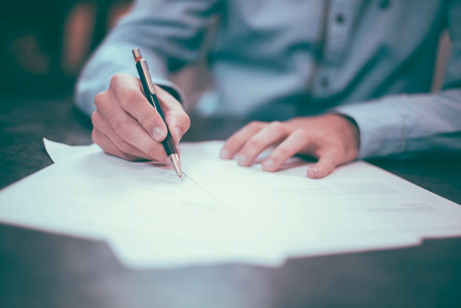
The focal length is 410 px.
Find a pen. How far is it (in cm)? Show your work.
Location: (157, 106)
Endpoints: (135, 48), (181, 180)
Apparent size = sqrt((181 - 135)**2 + (180 - 48)**2) = 140 px
True size ~ 13.2 cm
Distance from the camera = focal length * true size / apparent size = 410 * 13.2 / 140 = 38.7 cm
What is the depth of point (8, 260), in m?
0.233
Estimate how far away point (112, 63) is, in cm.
52.9
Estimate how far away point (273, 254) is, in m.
0.249
